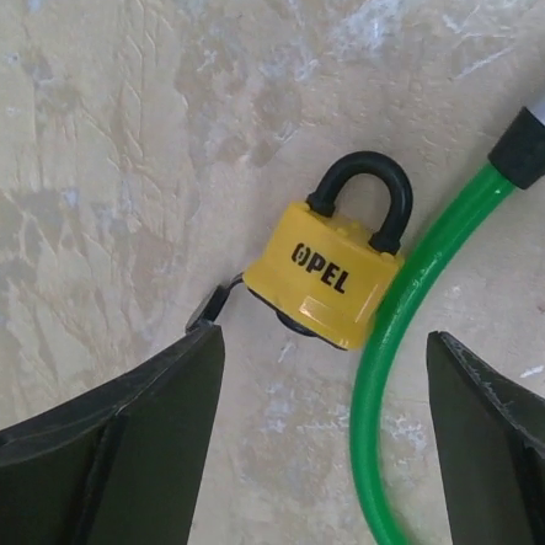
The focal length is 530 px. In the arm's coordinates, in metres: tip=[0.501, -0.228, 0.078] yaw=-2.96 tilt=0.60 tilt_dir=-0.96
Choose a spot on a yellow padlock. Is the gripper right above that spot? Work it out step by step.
Yellow padlock: pixel (322, 271)
Going straight down, the gripper lands at: (353, 300)
Gap right in the image: about -0.011 m
Gap up in the image: about 0.009 m
Image right, in the arm's axes = (cos(yaw), sin(yaw)) = (cos(-2.96), sin(-2.96)) = (-0.984, -0.181)
Image up, in the arm's axes = (-sin(yaw), cos(yaw)) = (0.181, -0.984)
Move = gap right * image right + gap up * image up = -0.011 * (-0.984, -0.181) + 0.009 * (0.181, -0.984) = (0.012, -0.007) m
New position = tip + move = (0.501, -0.228) + (0.012, -0.007) = (0.513, -0.235) m
Length of the move = sqrt(0.012^2 + (-0.007)^2) = 0.014 m
Lined up (within 0.02 m)? 0.014 < 0.02, so yes
